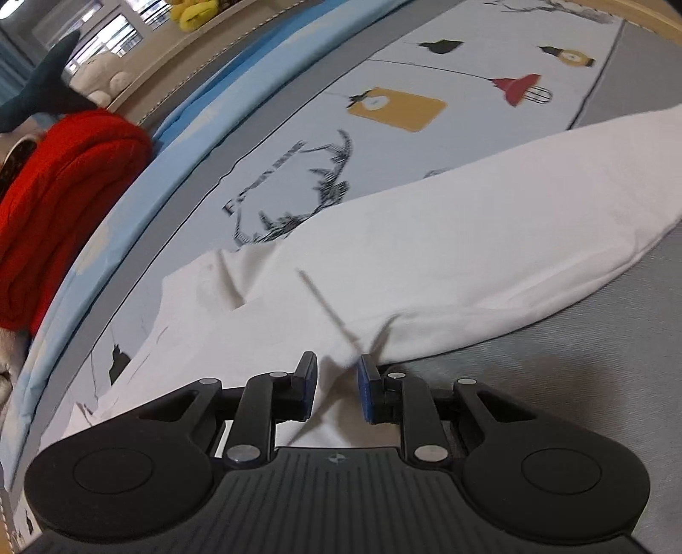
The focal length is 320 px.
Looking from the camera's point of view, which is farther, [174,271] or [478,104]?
[174,271]

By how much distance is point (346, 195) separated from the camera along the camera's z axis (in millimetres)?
271

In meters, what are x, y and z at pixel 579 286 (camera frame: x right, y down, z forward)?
(0.149, 0.000, 0.156)

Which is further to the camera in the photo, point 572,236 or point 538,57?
point 538,57

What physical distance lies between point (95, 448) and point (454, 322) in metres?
0.176

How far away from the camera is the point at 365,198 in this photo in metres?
0.257

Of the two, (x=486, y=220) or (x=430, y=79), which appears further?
(x=430, y=79)

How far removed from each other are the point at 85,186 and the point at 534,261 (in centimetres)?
71.5

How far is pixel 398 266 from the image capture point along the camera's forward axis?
0.710 ft

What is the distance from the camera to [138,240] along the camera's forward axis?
16.77 inches

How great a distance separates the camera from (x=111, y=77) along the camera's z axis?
2.311 ft

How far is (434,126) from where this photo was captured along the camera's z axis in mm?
269

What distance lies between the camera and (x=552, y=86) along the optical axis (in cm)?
23.3

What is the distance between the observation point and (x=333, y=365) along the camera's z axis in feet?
0.548

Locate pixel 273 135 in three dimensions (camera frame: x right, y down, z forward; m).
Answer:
(-0.086, -0.199, 0.380)

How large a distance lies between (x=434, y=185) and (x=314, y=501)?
239 mm

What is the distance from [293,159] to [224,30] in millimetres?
941

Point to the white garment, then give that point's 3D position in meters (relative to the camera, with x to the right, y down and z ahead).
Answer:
(426, 256), at (0.060, -0.021, 0.212)
